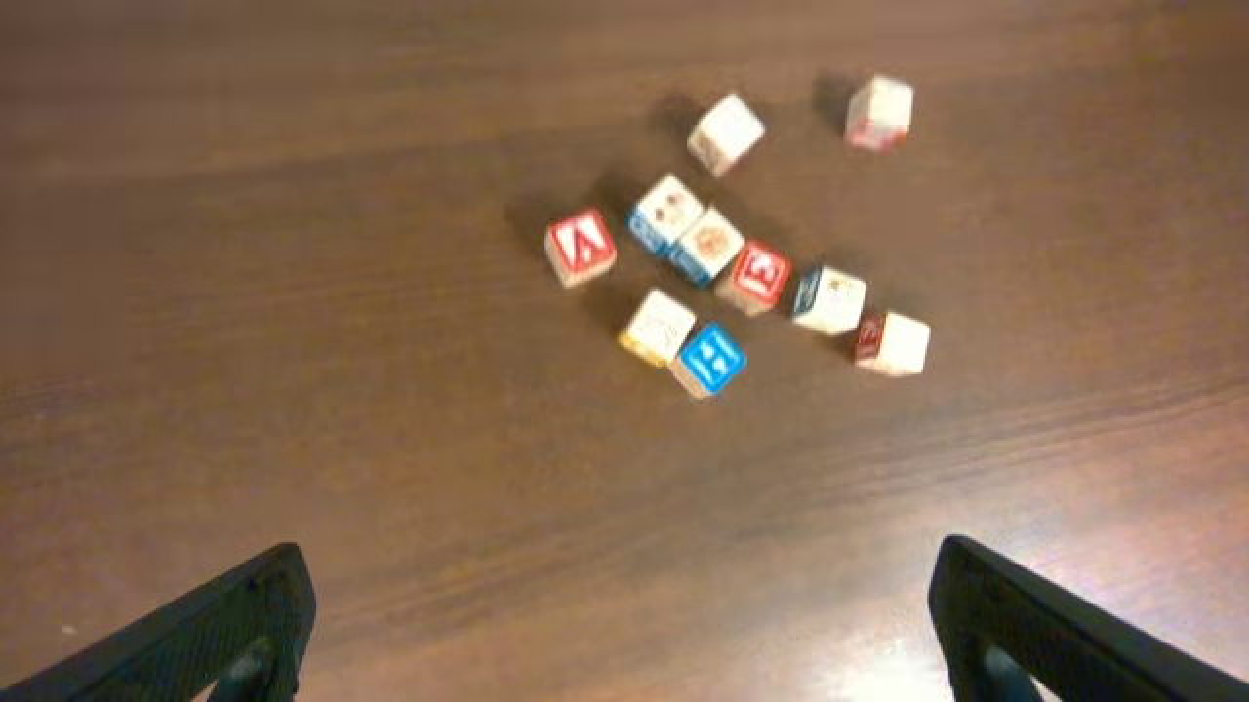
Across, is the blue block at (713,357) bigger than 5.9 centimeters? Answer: No
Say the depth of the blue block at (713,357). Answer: About 0.363 meters
